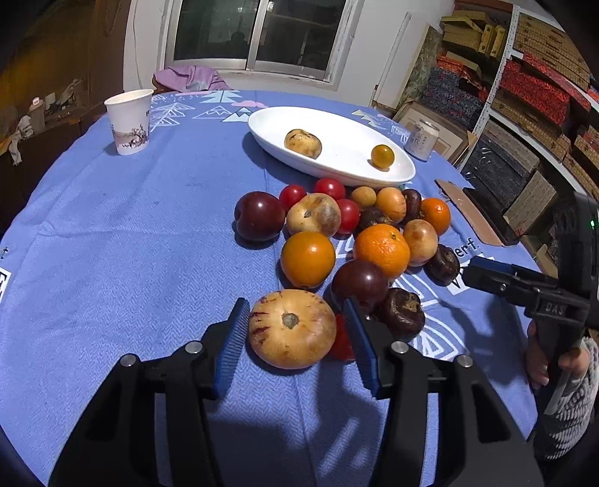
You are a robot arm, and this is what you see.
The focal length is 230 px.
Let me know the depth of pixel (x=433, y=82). 115.1 cm.
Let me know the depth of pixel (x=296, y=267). 14.5 cm.
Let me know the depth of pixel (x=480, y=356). 13.9 cm.
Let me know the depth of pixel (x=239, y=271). 16.1 cm.
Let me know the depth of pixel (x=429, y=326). 15.4 cm.
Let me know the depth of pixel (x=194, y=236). 17.3 cm.
